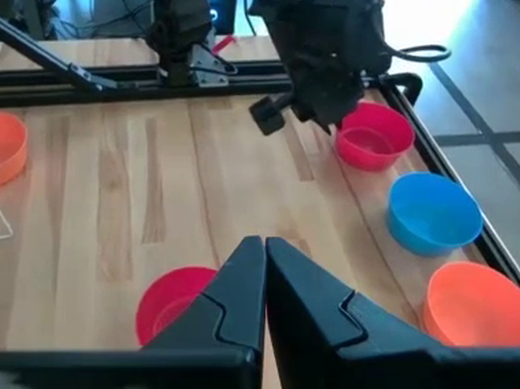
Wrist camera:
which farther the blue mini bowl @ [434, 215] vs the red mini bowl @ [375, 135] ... the red mini bowl
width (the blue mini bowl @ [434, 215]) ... 12.1cm
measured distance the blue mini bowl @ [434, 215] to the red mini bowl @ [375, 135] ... 16.9cm
